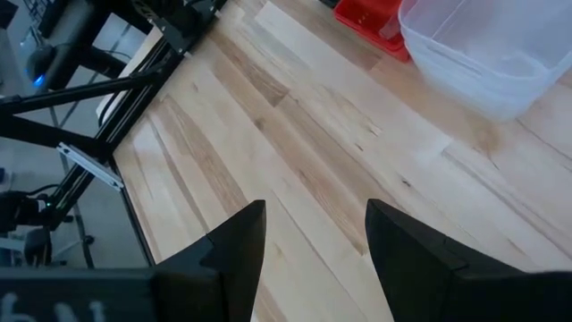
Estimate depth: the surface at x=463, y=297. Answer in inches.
It's about 2.1 inches away.
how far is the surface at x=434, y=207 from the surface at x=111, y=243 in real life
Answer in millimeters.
Best guess: 2459 millimeters.
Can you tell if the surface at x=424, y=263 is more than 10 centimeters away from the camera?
nope
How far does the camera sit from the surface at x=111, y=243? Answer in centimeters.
Approximately 218.6 centimeters.
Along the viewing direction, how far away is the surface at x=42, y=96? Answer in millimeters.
Estimated at 560 millimeters.
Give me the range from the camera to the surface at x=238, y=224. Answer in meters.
It's about 0.083 meters away.
